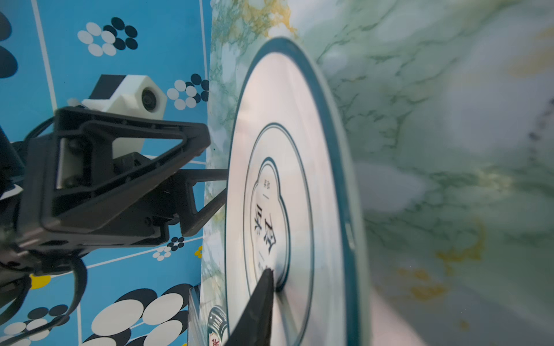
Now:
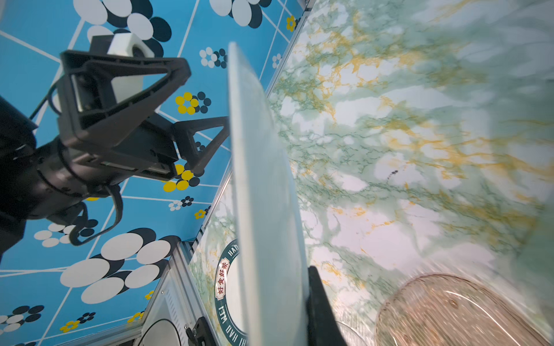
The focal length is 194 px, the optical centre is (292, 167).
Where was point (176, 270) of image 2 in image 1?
[194, 325]
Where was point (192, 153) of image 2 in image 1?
moved
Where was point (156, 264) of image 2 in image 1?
[174, 319]
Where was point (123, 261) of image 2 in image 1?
[129, 330]
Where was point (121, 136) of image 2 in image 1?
moved
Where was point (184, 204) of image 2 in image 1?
[174, 248]
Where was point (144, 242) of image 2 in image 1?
[145, 304]
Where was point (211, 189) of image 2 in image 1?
hidden
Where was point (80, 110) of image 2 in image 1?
moved
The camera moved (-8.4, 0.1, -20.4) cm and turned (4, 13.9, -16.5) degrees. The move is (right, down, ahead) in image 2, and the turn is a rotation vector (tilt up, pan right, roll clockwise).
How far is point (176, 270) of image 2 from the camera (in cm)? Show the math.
Match in image 1: (194, 325)
Lens distortion: small, but non-square pixels can throw off triangulation
Depth by eye ≈ 54.8 cm
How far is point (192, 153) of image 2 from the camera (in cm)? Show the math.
Match in image 1: it moved, so can't triangulate
Depth by eye ≈ 24.6 cm
